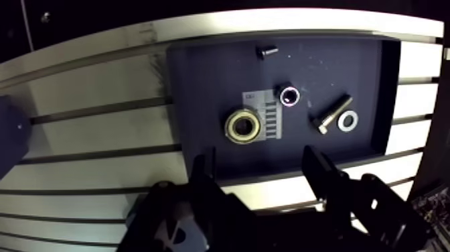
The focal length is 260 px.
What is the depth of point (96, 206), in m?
0.289
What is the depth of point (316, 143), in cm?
25.0
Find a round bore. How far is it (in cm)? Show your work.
Pixel: (242, 124)
Edge pixels: (225, 126), (260, 126)
Apparent size = 260 − 225 = 35 px
Actual size ≈ 3.1 cm
Depth = focal length × actual size / apparent size = 260 × 3.1 / 35 = 23.0 cm
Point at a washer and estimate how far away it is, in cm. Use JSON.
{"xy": [349, 113], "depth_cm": 23.3}
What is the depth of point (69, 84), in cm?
22.1
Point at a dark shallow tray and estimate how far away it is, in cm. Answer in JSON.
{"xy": [335, 65], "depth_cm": 21.5}
